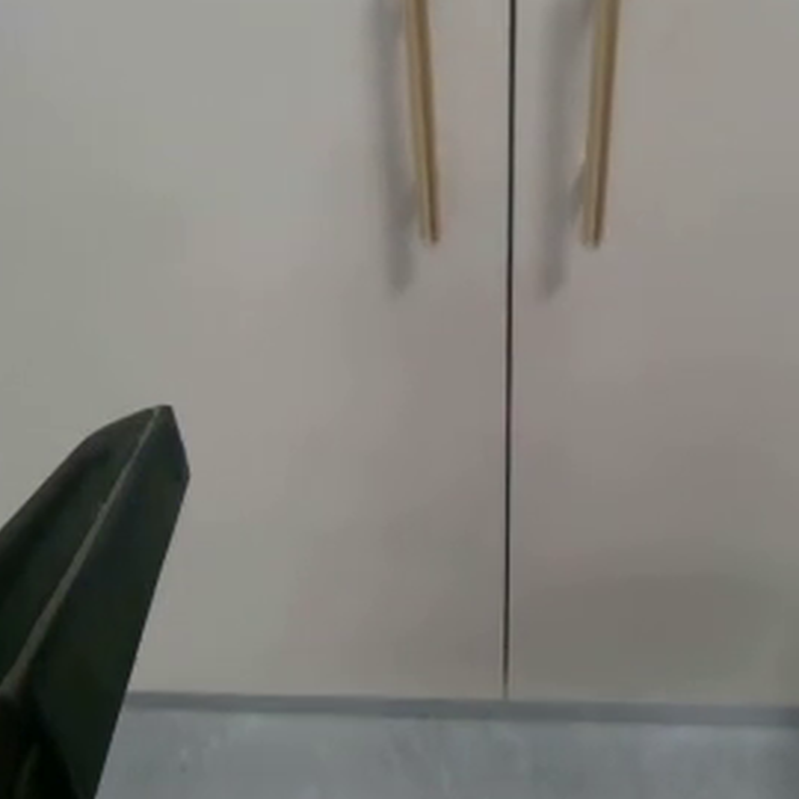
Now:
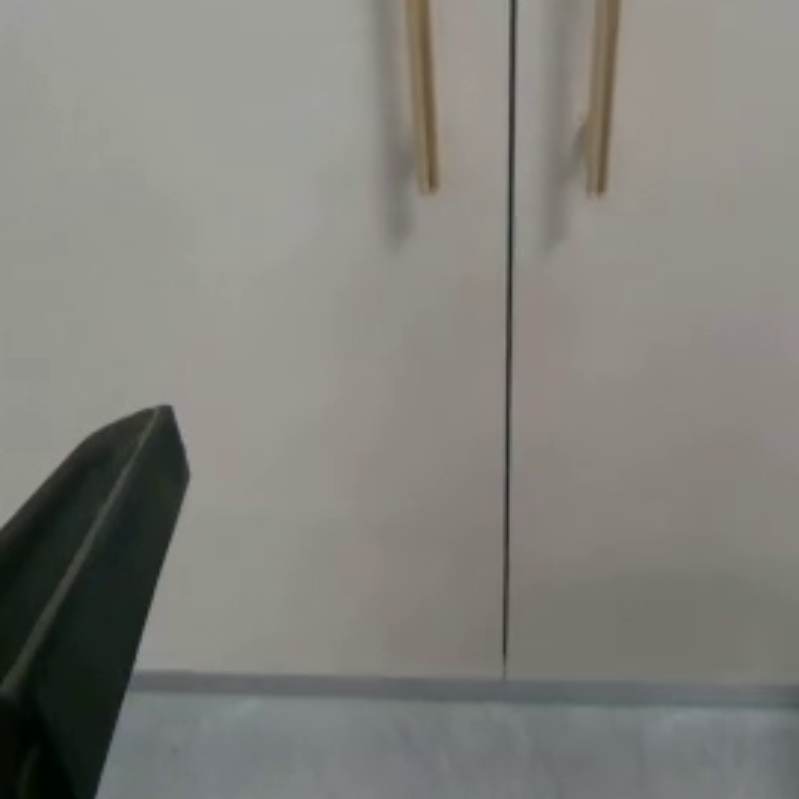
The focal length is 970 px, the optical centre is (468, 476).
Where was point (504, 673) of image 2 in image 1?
[505, 689]
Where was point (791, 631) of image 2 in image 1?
[787, 653]
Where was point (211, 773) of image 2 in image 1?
[217, 791]
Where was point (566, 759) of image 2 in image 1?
[566, 776]
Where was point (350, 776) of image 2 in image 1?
[354, 794]
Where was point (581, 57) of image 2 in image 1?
[579, 110]
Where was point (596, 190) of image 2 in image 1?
[594, 237]
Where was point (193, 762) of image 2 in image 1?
[199, 779]
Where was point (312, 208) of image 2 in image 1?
[317, 252]
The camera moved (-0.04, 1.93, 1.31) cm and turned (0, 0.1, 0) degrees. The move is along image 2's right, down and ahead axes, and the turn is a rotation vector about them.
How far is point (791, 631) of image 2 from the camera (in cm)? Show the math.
In image 1: (787, 653)
Lens distortion: small
Without the rotation = (787, 653) rotated by (0, -0.1, 0) degrees = (785, 653)
Shift in y = 653 - 631 = 22 px
Pixels from centre = 653 - 476 = 177 px
Depth = (focal length · move down - pixels from centre · move ahead) / shift = (970 · 1.93 - 177 · 1.31) / 22 = (1872.1 - 231.87) / 22 = 1640.23 / 22 = 74.6 cm
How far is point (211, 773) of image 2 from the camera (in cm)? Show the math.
In image 1: (217, 791)
Lens distortion: small
Without the rotation = (217, 791) rotated by (0, -0.1, 0) degrees = (215, 791)
Shift in y = 791 - 773 = 18 px
Pixels from centre = 791 - 476 = 315 px
Depth = (focal length · move down - pixels from centre · move ahead) / shift = (970 · 1.93 - 315 · 1.31) / 18 = (1872.1 - 412.65) / 18 = 1459.45 / 18 = 81.1 cm
